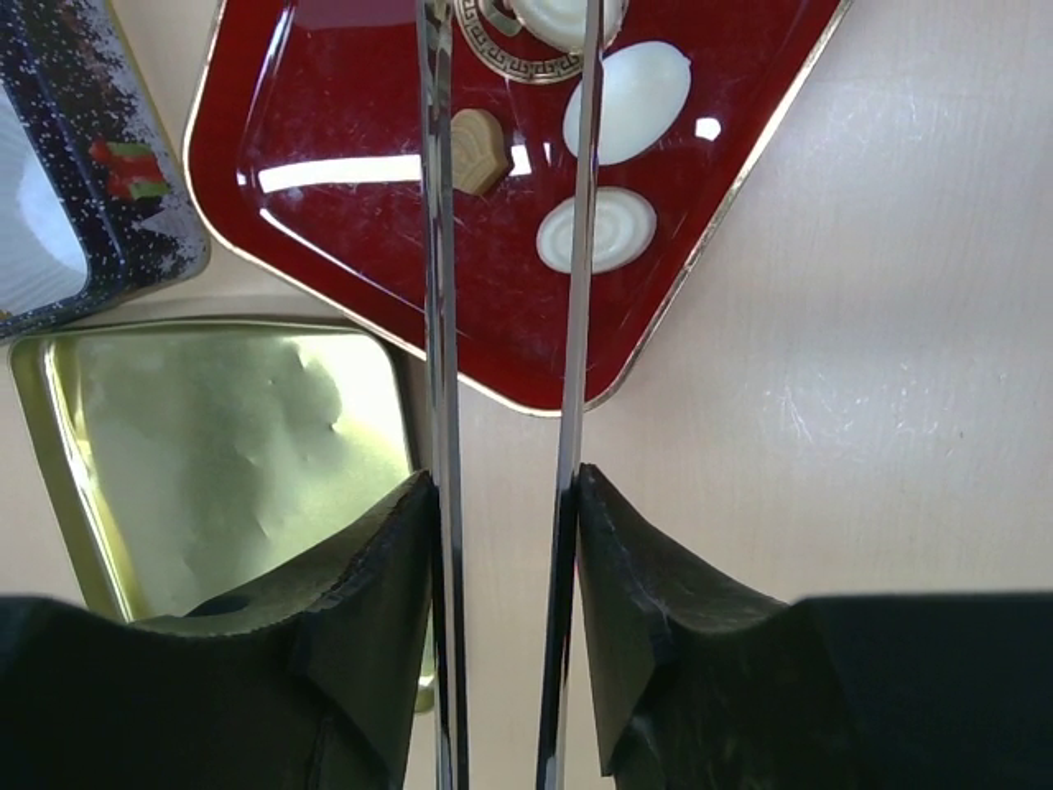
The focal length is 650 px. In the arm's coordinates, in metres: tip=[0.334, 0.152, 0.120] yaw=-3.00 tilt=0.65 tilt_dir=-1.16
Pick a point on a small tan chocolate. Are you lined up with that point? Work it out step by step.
Small tan chocolate: pixel (481, 157)
Where the gripper would land, going straight down: (557, 402)
Offset right in the image: about -0.023 m
Offset up in the image: about 0.078 m
Image right, in the arm's axes = (cos(yaw), sin(yaw)) = (cos(-3.00), sin(-3.00)) = (-0.990, -0.141)
Image up, in the arm's axes = (-sin(yaw), cos(yaw)) = (0.141, -0.990)
Move = offset right * image right + offset up * image up = -0.023 * (-0.990, -0.141) + 0.078 * (0.141, -0.990) = (0.034, -0.074) m
New position = tip + move = (0.334, 0.152) + (0.034, -0.074) = (0.368, 0.078) m
Length of the move = sqrt(0.034^2 + (-0.074)^2) = 0.081 m
Lined up (within 0.02 m)? 0.081 >= 0.02, so no
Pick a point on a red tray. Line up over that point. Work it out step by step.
Red tray: pixel (305, 127)
Where the gripper would land, going straight down: (557, 402)
Offset right in the image: about -0.088 m
Offset up in the image: about 0.091 m
Image right, in the arm's axes = (cos(yaw), sin(yaw)) = (cos(-3.00), sin(-3.00)) = (-0.990, -0.141)
Image up, in the arm's axes = (-sin(yaw), cos(yaw)) = (0.141, -0.990)
Move = offset right * image right + offset up * image up = -0.088 * (-0.990, -0.141) + 0.091 * (0.141, -0.990) = (0.100, -0.078) m
New position = tip + move = (0.334, 0.152) + (0.100, -0.078) = (0.434, 0.074) m
Length of the move = sqrt(0.100^2 + (-0.078)^2) = 0.127 m
Lined up before moving (within 0.02 m)? 0.127 >= 0.02, so no
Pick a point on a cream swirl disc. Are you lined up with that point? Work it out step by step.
Cream swirl disc: pixel (627, 221)
Where the gripper would land, going straight down: (557, 402)
Offset right in the image: about 0.022 m
Offset up in the image: about 0.058 m
Image right, in the arm's axes = (cos(yaw), sin(yaw)) = (cos(-3.00), sin(-3.00)) = (-0.990, -0.141)
Image up, in the arm's axes = (-sin(yaw), cos(yaw)) = (0.141, -0.990)
Move = offset right * image right + offset up * image up = 0.022 * (-0.990, -0.141) + 0.058 * (0.141, -0.990) = (-0.014, -0.061) m
New position = tip + move = (0.334, 0.152) + (-0.014, -0.061) = (0.320, 0.091) m
Length of the move = sqrt((-0.014)^2 + (-0.061)^2) = 0.063 m
Lined up (within 0.02 m)? 0.063 >= 0.02, so no
